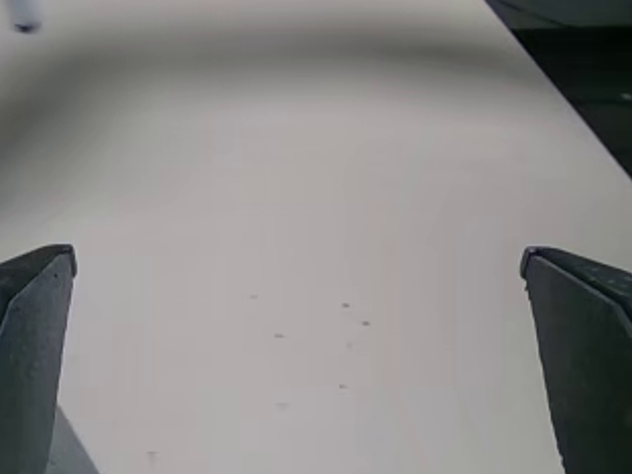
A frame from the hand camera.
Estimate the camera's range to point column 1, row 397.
About 8.9 cm
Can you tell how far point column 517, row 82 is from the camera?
About 40.4 cm
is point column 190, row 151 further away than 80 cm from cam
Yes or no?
No
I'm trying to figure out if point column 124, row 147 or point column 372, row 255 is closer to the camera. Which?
Point column 372, row 255
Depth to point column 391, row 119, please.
About 37.1 cm
